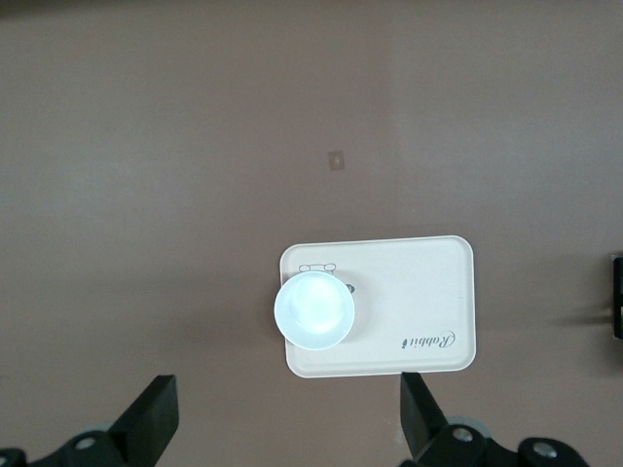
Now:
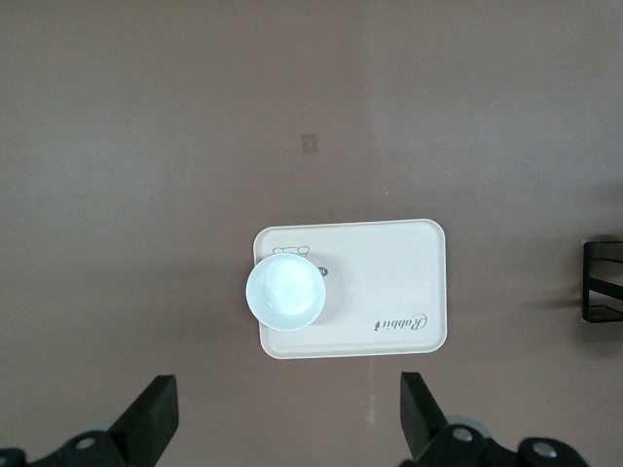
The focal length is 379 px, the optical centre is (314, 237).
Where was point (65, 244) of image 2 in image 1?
[90, 262]
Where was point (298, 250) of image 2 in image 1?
[324, 267]
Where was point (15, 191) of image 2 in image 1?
[41, 209]
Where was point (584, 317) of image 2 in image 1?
[616, 334]
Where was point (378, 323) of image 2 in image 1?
[405, 341]
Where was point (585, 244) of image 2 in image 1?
[615, 260]
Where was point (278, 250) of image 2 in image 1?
[305, 267]
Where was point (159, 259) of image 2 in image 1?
[184, 277]
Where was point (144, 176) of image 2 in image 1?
[170, 194]
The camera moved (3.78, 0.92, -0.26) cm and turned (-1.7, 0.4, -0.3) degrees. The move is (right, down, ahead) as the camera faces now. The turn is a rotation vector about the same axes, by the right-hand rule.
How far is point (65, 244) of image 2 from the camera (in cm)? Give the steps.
In image 1: (90, 262)
Lens distortion: small
Without the rotation = (90, 262) rotated by (1.7, -0.4, 0.3) degrees = (87, 250)
Parallax in x = 87 - 65 = 22 px
Pixels from centre = 87 - 314 = -227 px
Depth = (focal length × move right - pixels from centre × move ahead) / parallax = (379 × 3.78 - (-227) × (-0.26)) / 22 = (1432.62 - 59.02) / 22 = 1373.6 / 22 = 62.4 cm
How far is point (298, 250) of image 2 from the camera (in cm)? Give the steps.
In image 1: (324, 267)
Lens distortion: small
Without the rotation = (324, 267) rotated by (1.7, -0.4, 0.3) degrees = (321, 256)
Parallax in x = 321 - 298 = 23 px
Pixels from centre = 321 - 314 = 7 px
Depth = (focal length × move right - pixels from centre × move ahead) / parallax = (379 × 3.78 - 7 × (-0.26)) / 23 = (1432.62 - (-1.82)) / 23 = 1434.44 / 23 = 62.4 cm
